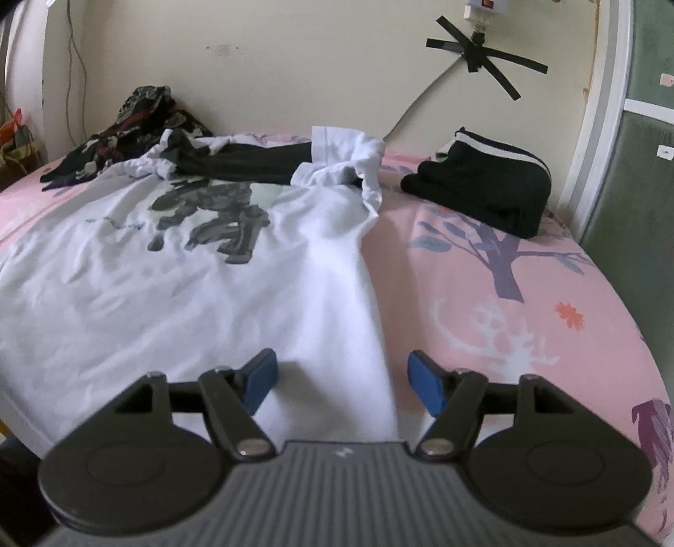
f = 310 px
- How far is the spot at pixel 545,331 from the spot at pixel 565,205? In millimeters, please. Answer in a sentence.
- In the real scene, the spot at pixel 545,331 and the spot at pixel 565,205 are separated by 473 mm, point to point.
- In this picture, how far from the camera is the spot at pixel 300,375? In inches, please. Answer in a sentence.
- The camera is separated from the spot at pixel 300,375 by 6 in.
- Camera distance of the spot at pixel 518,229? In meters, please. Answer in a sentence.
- The camera sees the spot at pixel 518,229 at a depth of 0.32 m.
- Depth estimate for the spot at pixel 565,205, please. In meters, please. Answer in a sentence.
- From where the picture was taken, the spot at pixel 565,205 is about 0.51 m away.
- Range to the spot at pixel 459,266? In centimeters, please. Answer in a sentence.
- The spot at pixel 459,266 has a depth from the camera of 25 cm.
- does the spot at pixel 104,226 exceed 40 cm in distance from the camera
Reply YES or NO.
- NO
